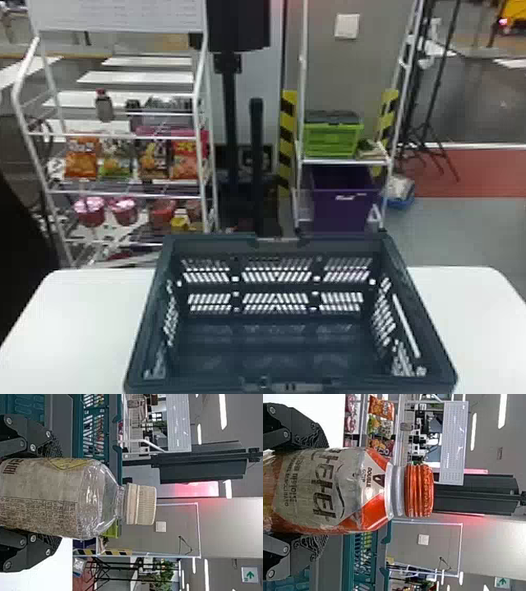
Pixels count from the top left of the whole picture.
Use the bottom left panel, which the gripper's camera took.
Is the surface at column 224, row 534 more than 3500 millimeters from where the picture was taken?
no
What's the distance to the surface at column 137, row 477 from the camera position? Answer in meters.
2.369
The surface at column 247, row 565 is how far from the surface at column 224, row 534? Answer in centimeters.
132.0
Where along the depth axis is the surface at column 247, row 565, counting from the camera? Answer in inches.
114.2
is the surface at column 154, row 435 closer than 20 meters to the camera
yes
